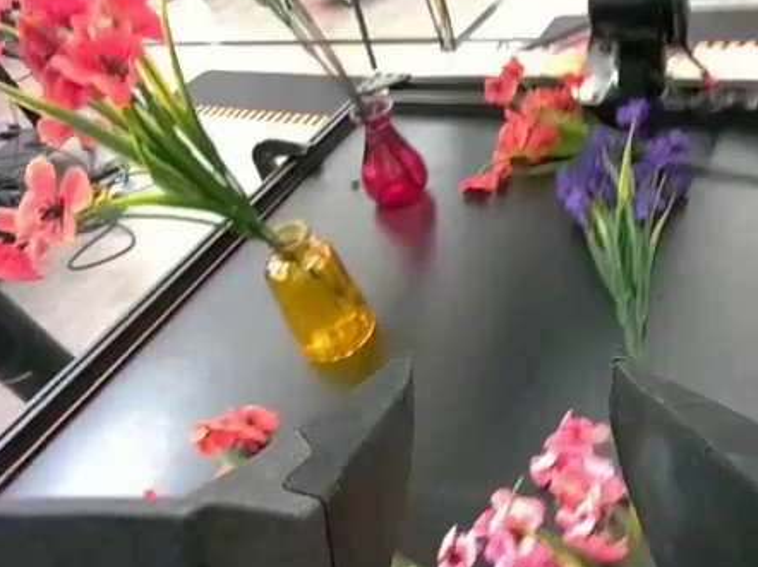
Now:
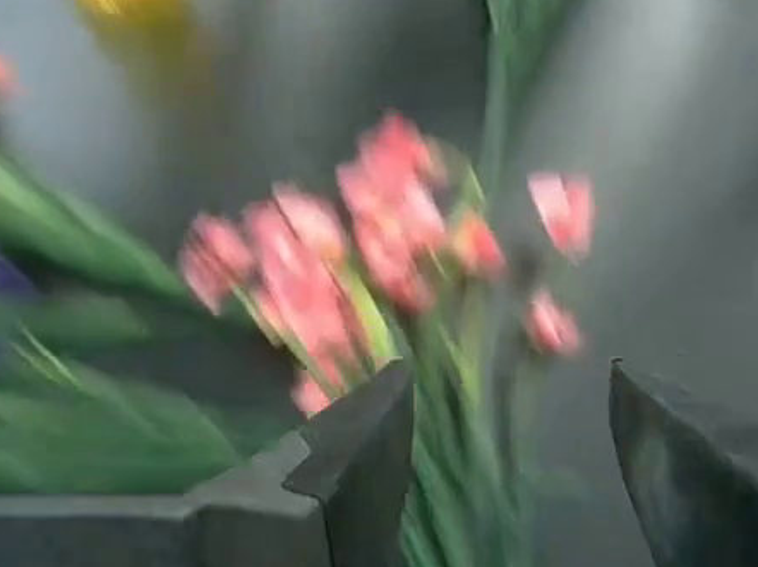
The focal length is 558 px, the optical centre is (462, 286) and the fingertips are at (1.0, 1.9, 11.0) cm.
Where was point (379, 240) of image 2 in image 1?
[575, 511]
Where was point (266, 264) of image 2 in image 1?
[495, 559]
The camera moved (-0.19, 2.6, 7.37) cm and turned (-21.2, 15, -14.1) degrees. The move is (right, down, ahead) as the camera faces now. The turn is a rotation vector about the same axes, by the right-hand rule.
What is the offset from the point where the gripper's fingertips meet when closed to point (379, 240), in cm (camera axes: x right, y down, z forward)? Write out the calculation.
Same point in image 1: (575, 511)
Lens distortion: small
Corrected for the turn = (575, 511) rotated by (21.2, -15, 14.1) degrees = (395, 295)
Shift in y = 295 - 240 = 55 px
Pixels from centre = 295 - 286 = 9 px
Depth = (focal length * move down - pixels from centre * move ahead) / shift = (558 * 2.6 - 9 * 7.37) / 55 = (1450.8 - 66.33) / 55 = 1384.47 / 55 = 25.2 cm
Right of the camera = (x - centre x) * depth / focal length = (379 - 462) * 25.2 / 558 = -3.7 cm
Down from the camera = (y - centre y) * depth / focal length = (240 - 286) * 25.2 / 558 = -2.1 cm
From the fingertips = (right, down, depth) - fingertips = (-3.7, -2.1, 25.2) - (1.0, 1.9, 11.0) = (-4.7, -4.0, 14.2) cm
Between the fingers? no
